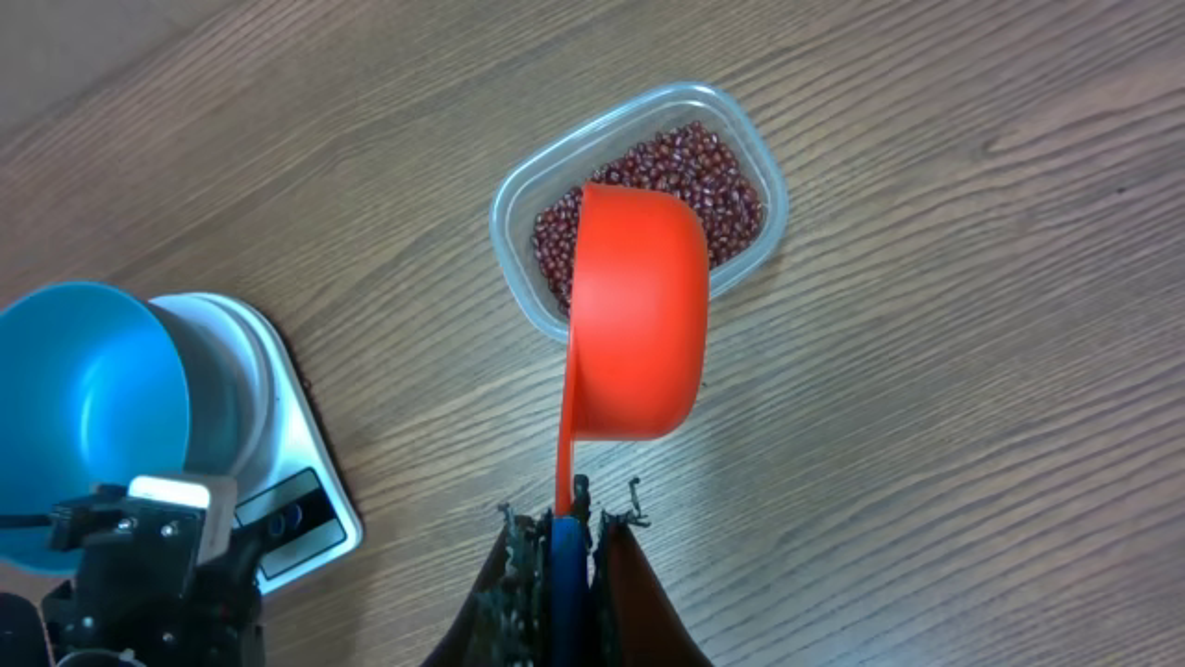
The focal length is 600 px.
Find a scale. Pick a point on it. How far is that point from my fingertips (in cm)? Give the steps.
Where the fingertips would meet: at (586, 551), depth ≈ 9.5 cm
Scale: at (282, 471), depth ≈ 40.6 cm
Forward = object depth - fingertip depth = 40.6 - 9.5 = 31.1 cm
Right of the fingertips ≈ -20.7 cm
Down from the fingertips ≈ 6.1 cm
Distance = sqrt(forward^2 + right^2 + down^2) = sqrt(31.1^2 + (-20.7)^2 + 6.1^2) = 37.9 cm
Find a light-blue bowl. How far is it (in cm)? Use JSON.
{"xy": [117, 382], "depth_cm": 41.2}
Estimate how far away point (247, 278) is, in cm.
45.2
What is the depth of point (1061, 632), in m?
0.339
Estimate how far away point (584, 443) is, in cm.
39.7
